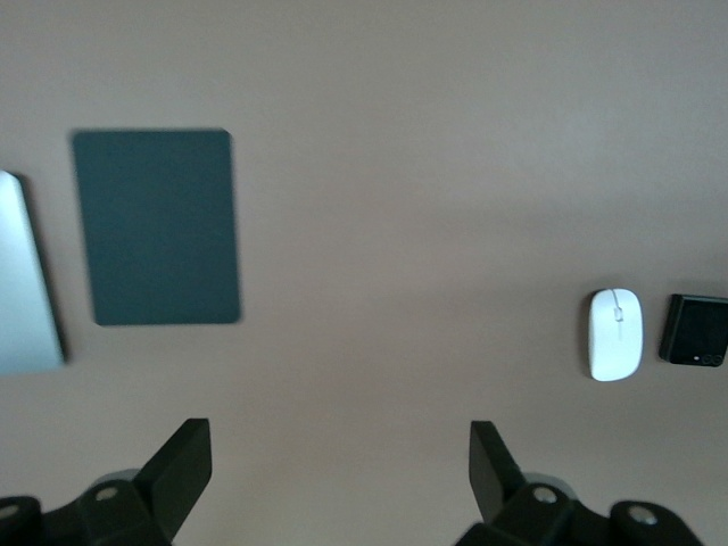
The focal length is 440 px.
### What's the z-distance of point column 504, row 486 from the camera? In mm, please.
around 115 mm

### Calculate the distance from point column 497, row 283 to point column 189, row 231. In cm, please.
around 34.4 cm

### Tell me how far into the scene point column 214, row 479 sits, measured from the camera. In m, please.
around 0.530 m

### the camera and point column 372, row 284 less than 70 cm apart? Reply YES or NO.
YES

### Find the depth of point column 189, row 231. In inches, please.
around 18.4 in

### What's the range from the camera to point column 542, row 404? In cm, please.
around 53.7 cm

